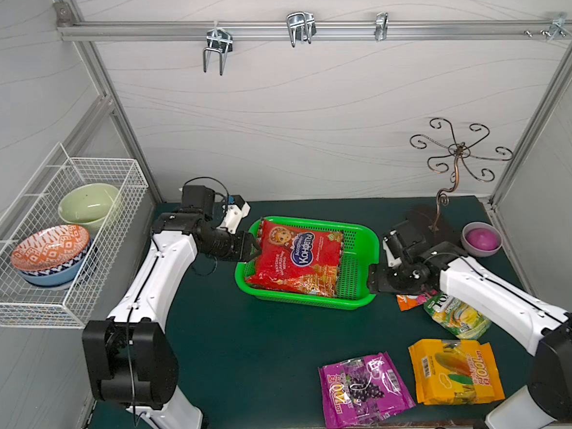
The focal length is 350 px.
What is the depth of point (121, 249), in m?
0.714
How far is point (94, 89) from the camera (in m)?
0.917
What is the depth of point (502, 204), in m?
1.262
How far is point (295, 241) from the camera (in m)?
0.992
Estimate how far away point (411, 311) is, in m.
0.968
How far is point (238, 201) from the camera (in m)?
0.795
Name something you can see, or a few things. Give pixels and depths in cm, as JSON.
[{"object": "yellow corn candy bag", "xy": [447, 371], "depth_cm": 81.0}, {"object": "purple grape candy bag", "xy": [365, 390], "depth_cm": 78.5}, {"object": "black metal jewelry stand", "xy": [459, 152], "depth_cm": 91.2}, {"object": "blue bowl", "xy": [63, 273], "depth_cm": 57.9}, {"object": "orange patterned bowl", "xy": [49, 247], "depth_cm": 64.8}]
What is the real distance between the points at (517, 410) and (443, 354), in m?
0.262
